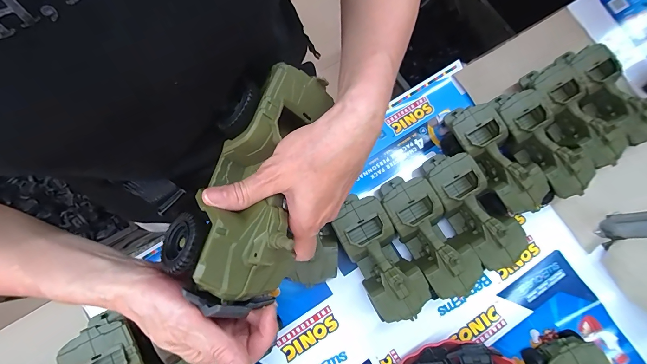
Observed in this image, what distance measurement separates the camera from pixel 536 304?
0.50 m

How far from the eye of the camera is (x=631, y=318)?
48.3cm

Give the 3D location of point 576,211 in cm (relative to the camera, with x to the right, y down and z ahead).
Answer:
(45.9, 5.3, 56.6)

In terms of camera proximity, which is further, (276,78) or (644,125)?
(644,125)

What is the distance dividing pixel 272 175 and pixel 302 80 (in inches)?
3.19

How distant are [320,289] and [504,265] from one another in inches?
10.69

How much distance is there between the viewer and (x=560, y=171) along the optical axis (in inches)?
18.72

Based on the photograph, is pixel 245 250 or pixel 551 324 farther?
pixel 551 324

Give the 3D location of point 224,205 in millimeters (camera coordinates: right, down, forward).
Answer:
(-69, 16, 219)

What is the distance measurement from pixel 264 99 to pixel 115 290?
177mm

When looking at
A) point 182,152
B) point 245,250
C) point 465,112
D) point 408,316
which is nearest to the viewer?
point 245,250

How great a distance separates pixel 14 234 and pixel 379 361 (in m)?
0.46

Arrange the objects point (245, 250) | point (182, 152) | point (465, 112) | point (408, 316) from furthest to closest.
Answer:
point (465, 112) → point (408, 316) → point (182, 152) → point (245, 250)

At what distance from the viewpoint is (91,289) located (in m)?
0.23

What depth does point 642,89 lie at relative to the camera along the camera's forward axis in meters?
0.56

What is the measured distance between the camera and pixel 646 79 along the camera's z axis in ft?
1.89

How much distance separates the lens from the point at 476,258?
444mm

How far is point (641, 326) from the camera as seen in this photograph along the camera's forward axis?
0.48m

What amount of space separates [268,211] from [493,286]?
0.44m

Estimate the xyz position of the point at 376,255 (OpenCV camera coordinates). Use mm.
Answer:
(76, 105, 445)

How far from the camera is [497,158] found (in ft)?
1.56

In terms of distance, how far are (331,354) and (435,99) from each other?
46.1cm
